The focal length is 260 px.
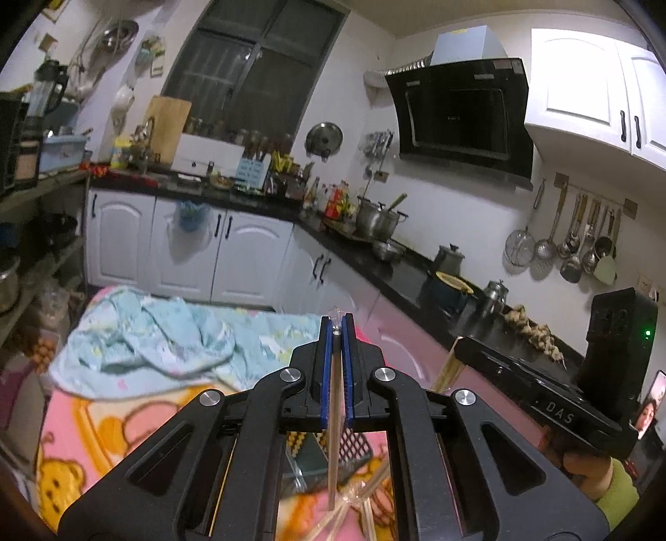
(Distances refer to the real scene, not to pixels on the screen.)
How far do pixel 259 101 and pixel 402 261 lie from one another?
5.264 ft

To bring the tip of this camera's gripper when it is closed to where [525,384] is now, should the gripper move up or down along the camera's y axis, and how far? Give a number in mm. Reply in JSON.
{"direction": "down", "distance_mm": 37}

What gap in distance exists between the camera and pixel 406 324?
0.740 metres

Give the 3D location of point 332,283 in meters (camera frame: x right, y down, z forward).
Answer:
(0.001, 0.078, 1.109)

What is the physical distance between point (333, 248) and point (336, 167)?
3.834 feet

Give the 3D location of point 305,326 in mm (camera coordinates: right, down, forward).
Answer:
(-78, 177, 728)

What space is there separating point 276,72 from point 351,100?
673 mm

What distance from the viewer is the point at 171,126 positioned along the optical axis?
1.307 metres

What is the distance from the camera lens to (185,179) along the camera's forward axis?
1417 millimetres

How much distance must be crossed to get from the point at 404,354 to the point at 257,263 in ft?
3.468

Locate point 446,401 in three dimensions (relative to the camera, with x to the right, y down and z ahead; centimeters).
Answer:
(3.6, 4.3, 6.7)

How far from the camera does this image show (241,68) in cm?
148.6

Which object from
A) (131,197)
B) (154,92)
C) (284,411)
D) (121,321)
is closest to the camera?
(284,411)

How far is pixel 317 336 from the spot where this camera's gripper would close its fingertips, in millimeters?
578

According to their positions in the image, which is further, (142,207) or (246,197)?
(246,197)

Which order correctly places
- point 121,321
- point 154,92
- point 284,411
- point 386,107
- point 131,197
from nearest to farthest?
1. point 284,411
2. point 121,321
3. point 131,197
4. point 154,92
5. point 386,107

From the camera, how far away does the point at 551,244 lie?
77.1 centimetres

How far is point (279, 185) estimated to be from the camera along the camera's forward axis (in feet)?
5.932

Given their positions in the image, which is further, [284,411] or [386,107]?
[386,107]

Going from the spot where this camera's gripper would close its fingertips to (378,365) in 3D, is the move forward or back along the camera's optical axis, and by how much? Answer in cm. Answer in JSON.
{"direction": "back", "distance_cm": 4.5}

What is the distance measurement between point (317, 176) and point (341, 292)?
1261mm

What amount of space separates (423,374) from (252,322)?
50.0 centimetres

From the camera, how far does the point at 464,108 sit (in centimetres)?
94.3

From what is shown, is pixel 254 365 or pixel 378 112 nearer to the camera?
pixel 254 365

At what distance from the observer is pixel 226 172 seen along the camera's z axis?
64.90 inches

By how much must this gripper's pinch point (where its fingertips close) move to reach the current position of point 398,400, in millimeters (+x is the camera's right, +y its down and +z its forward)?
(19, 4, -67)

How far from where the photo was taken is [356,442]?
0.304m
